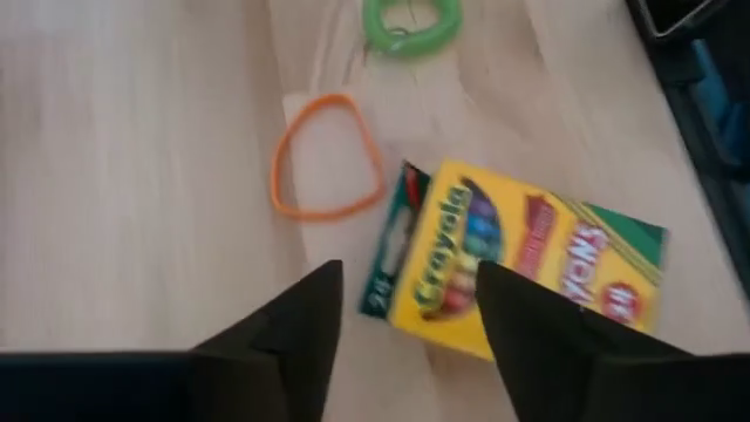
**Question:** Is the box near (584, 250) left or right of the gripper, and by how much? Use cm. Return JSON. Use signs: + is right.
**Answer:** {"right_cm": 7.1}

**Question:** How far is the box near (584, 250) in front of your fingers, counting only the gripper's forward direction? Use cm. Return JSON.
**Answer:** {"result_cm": 3.8}

